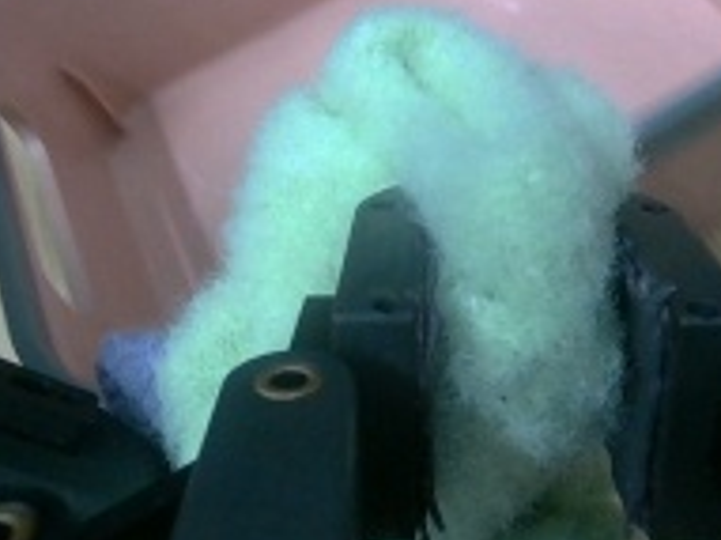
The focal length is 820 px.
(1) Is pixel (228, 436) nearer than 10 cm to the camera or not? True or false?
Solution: true
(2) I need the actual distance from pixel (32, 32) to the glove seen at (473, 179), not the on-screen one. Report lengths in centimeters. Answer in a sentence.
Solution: That's roughly 25.2 cm.
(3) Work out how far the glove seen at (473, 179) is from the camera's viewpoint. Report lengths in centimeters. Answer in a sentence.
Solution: It's 8.6 cm away.
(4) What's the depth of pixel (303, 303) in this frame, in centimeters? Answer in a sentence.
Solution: It's 8.5 cm away.
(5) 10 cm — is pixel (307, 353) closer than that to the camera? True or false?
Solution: true
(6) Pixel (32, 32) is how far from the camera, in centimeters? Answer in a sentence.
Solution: It's about 29.1 cm away.
